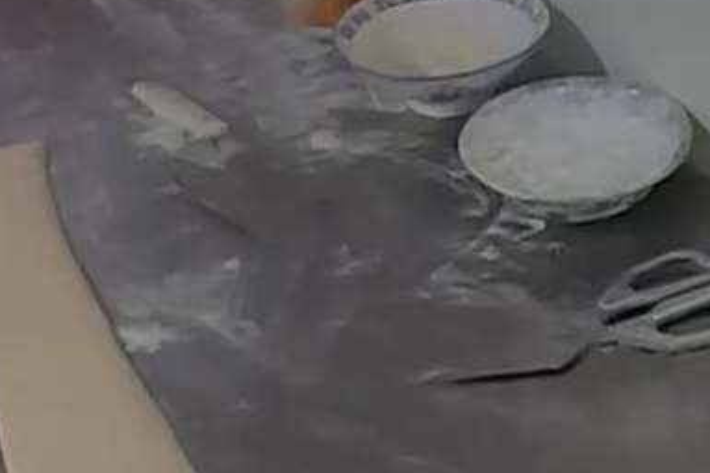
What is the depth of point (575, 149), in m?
0.96
